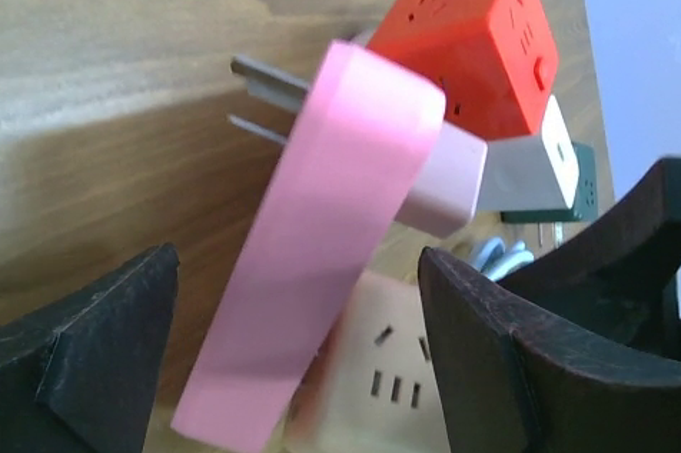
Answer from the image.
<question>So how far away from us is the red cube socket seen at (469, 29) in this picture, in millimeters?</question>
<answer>211 mm</answer>
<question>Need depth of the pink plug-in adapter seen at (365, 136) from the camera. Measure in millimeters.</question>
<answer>128 mm</answer>
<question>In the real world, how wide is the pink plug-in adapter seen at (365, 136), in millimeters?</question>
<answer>30 mm</answer>
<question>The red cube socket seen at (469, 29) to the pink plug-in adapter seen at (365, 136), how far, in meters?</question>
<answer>0.107 m</answer>
